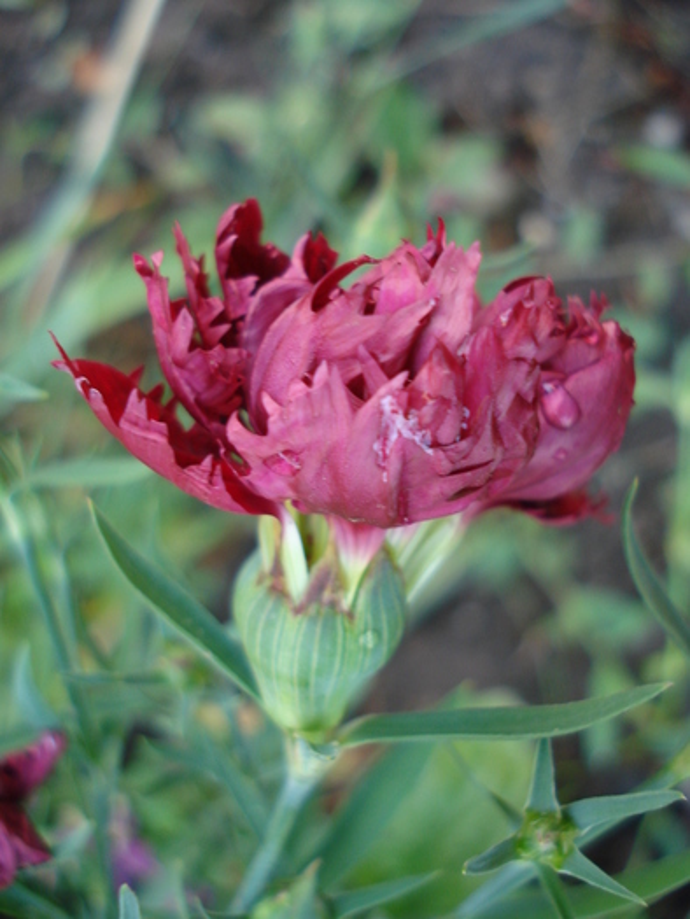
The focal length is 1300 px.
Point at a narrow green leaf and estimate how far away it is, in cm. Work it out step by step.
Location: (496, 722)
Endpoints: (342, 736), (664, 687)
Size in pixels = √((664 - 342)² + (736 - 687)²) = 326 px
True size ≈ 2.8 cm
Distance = focal length × true size / size in pixels = 1300 × 2.8 / 326 = 11.2 cm
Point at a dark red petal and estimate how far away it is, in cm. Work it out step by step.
Location: (163, 438)
Endpoints: (58, 345), (275, 513)
Size in pixels = √((275 - 58)² + (513 - 345)²) = 274 px
True size ≈ 2.3 cm
Distance = focal length × true size / size in pixels = 1300 × 2.3 / 274 = 10.9 cm
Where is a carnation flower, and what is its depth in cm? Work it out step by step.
Location: (368, 384)
Endpoints: (58, 363), (631, 405)
Size in pixels = √((631 - 58)² + (405 - 363)²) = 575 px
True size ≈ 4.8 cm
Distance = focal length × true size / size in pixels = 1300 × 4.8 / 575 = 10.9 cm
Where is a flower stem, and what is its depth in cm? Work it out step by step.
Location: (282, 818)
Endpoints: (242, 911), (312, 748)
Size in pixels = √((312 - 242)² + (911 - 748)²) = 177 px
True size ≈ 1.8 cm
Distance = focal length × true size / size in pixels = 1300 × 1.8 / 177 = 13.2 cm
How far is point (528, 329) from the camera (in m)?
0.11
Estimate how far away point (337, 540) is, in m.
0.12
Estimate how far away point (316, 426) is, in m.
0.10
